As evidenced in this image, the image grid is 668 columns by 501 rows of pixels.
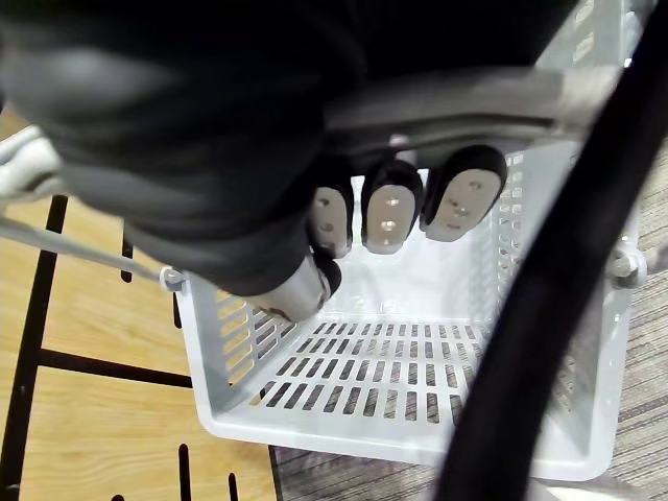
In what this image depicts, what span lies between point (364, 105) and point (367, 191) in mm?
26

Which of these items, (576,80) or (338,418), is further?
(338,418)

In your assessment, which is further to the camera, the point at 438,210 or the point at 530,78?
the point at 438,210

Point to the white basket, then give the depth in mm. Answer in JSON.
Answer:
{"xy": [418, 397], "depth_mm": 273}

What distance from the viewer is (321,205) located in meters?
0.09

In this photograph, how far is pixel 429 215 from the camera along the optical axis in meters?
0.10

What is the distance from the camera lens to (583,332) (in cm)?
17.7

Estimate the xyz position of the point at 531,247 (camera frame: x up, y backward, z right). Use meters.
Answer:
(0.003, -0.069, 0.045)

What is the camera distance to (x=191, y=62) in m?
0.04

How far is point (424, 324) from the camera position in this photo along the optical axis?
0.39 m

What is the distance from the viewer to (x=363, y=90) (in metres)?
0.07

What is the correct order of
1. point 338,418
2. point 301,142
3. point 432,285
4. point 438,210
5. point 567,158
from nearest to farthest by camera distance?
point 301,142, point 438,210, point 567,158, point 338,418, point 432,285

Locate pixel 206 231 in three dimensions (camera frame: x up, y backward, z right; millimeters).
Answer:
(6, -64, -24)

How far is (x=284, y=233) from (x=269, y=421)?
0.770 ft

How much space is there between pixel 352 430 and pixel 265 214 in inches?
9.14

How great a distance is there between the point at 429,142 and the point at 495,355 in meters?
0.05

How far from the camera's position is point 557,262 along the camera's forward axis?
0.207 feet

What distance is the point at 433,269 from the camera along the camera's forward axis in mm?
395
